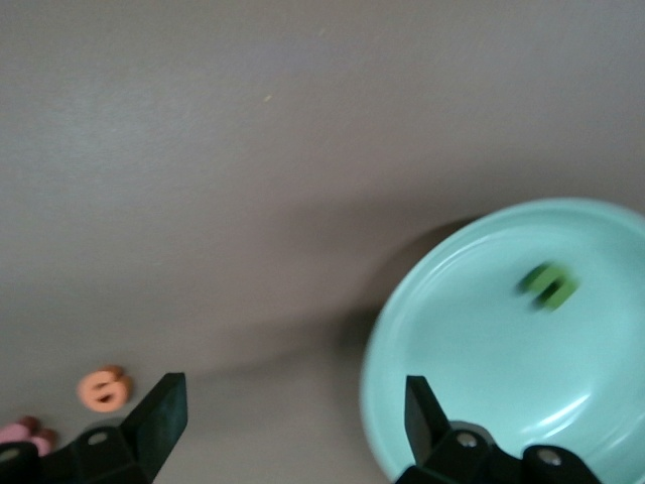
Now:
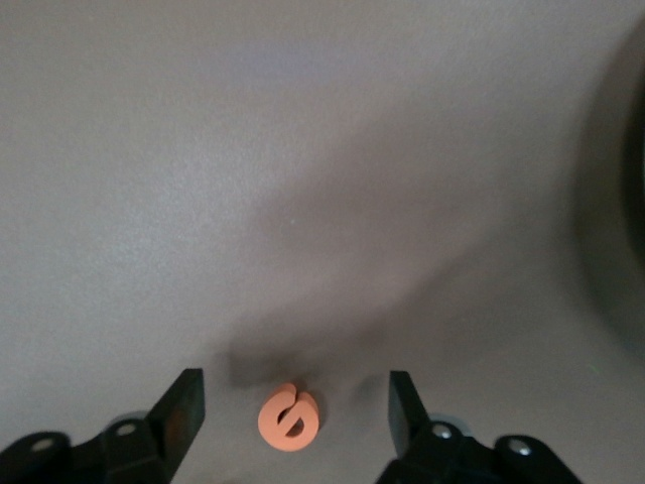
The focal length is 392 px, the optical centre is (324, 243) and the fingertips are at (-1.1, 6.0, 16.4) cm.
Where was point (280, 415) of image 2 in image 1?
[97, 386]
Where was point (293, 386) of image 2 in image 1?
[116, 370]
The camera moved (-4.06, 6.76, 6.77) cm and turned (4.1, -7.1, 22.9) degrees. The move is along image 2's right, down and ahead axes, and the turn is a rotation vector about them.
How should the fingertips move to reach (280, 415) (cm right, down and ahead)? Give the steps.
Same point in image 1: (97, 386)
Lens distortion: small
Corrected for the turn = (97, 386) rotated by (-4.1, 7.1, -22.9) degrees = (226, 477)
Disparity in y = 477 - 415 = 62 px
Pixels from centre = 477 - 243 = 234 px
Depth = (focal length * move down - pixels from centre * move ahead) / disparity = (392 * 6.76 - 234 * 6.77) / 62 = (2649.92 - 1584.18) / 62 = 1065.74 / 62 = 17.2 cm
Right of the camera = (x - centre x) * depth / focal length = (280 - 324) * 17.2 / 392 = -1.9 cm
Down from the camera = (y - centre y) * depth / focal length = (415 - 243) * 17.2 / 392 = 7.5 cm
Offset = (right, down, depth) - fingertips = (-1.9, 7.5, 17.2) - (-1.1, 6.0, 16.4) = (-0.8, 1.5, 0.8) cm
Would the fingertips close on that exact spot? maybe
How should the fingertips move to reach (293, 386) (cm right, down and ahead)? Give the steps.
Same point in image 1: (116, 370)
Lens distortion: small
Corrected for the turn = (116, 370) rotated by (-4.1, 7.1, -22.9) degrees = (237, 456)
Disparity in y = 456 - 386 = 70 px
Pixels from centre = 456 - 243 = 213 px
Depth = (focal length * move down - pixels from centre * move ahead) / disparity = (392 * 6.76 - 213 * 6.77) / 70 = (2649.92 - 1442.01) / 70 = 1207.91 / 70 = 17.3 cm
Right of the camera = (x - centre x) * depth / focal length = (293 - 324) * 17.3 / 392 = -1.4 cm
Down from the camera = (y - centre y) * depth / focal length = (386 - 243) * 17.3 / 392 = 6.3 cm
Offset = (right, down, depth) - fingertips = (-1.4, 6.3, 17.3) - (-1.1, 6.0, 16.4) = (-0.3, 0.3, 0.9) cm
Would the fingertips close on that exact spot? maybe
